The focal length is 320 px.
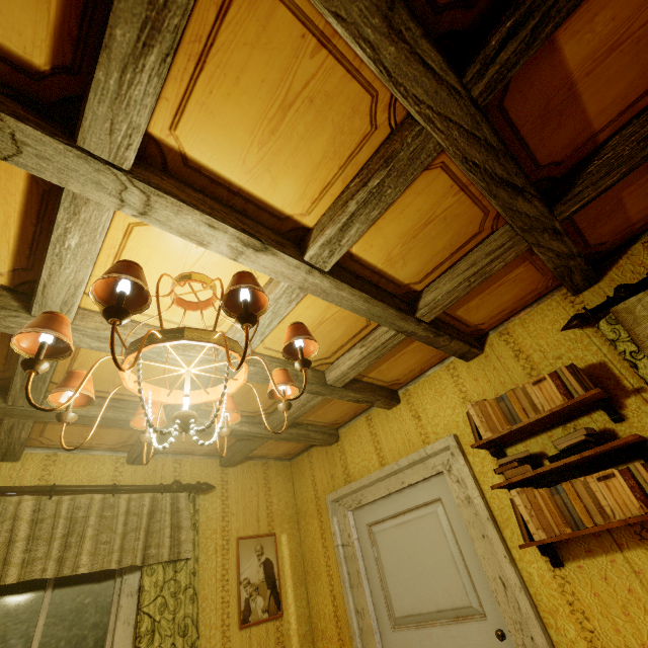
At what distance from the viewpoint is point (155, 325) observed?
175 centimetres

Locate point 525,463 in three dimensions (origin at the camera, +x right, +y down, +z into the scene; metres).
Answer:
(1.24, 0.85, 1.98)

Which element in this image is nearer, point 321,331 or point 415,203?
point 415,203

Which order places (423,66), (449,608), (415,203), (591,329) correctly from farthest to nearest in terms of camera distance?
(449,608)
(591,329)
(415,203)
(423,66)

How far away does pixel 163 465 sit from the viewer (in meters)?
2.98

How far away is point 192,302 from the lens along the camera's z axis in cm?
167

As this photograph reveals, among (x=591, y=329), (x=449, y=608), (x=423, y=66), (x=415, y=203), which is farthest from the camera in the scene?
(x=449, y=608)

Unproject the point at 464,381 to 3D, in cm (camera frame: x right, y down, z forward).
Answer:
(110, 45, 254)

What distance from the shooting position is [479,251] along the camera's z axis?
176 centimetres

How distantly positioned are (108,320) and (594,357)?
2.48m

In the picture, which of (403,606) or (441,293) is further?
(403,606)

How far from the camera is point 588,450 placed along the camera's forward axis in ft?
5.54

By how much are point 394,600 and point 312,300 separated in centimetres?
246

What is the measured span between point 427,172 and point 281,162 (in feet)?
2.04

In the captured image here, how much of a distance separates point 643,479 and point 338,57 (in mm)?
2182

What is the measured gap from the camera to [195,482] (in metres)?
3.07

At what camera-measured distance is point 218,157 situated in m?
1.17

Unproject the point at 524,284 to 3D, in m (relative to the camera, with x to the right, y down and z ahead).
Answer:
(1.32, -0.26, 2.13)

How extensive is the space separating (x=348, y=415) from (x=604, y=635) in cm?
209

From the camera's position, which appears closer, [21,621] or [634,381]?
[634,381]

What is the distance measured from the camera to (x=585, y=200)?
5.01ft

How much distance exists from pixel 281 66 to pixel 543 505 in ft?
7.70

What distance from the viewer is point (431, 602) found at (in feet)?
7.57
